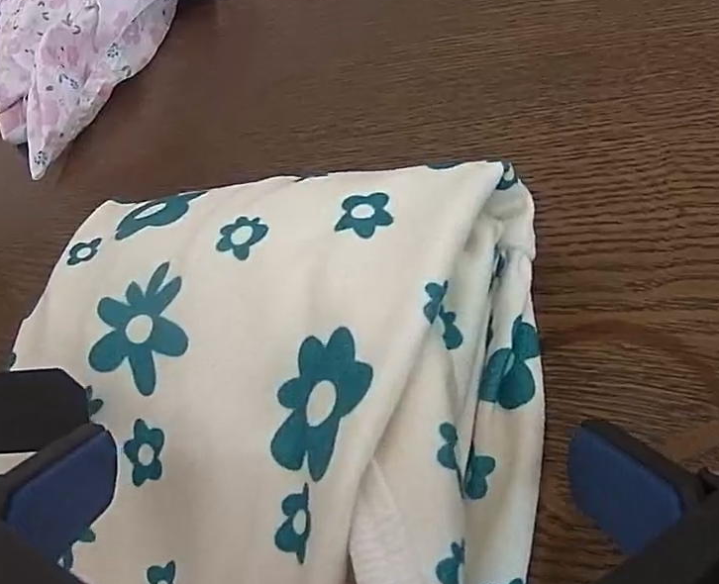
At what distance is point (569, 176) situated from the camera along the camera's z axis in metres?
0.204

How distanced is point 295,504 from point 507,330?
5.8cm

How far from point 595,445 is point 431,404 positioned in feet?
0.106

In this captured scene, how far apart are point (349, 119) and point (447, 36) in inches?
2.03

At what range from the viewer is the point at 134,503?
16.3 centimetres

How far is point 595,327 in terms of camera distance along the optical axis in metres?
0.175

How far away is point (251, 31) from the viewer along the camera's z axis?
38.8 centimetres

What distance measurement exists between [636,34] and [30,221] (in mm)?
358

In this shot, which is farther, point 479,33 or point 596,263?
point 479,33

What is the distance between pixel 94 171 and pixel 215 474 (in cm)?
29.9

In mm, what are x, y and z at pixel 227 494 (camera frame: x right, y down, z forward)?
(-27, 42, 148)

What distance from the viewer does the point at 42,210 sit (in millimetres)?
421

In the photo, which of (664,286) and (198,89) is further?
(198,89)

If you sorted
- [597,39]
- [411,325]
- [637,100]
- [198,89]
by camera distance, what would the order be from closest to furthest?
[411,325] < [637,100] < [597,39] < [198,89]

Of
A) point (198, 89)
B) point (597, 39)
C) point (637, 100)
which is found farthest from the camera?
point (198, 89)

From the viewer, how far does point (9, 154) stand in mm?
530

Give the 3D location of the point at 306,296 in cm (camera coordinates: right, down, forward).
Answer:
(-1.1, 0.1, 15.8)

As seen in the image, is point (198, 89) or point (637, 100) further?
point (198, 89)

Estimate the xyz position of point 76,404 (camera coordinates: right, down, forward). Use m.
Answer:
(-0.063, 0.026, 0.157)

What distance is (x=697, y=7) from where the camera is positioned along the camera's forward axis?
0.210 metres

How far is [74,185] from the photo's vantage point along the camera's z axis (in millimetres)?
410

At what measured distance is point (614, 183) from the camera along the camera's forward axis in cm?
19.4
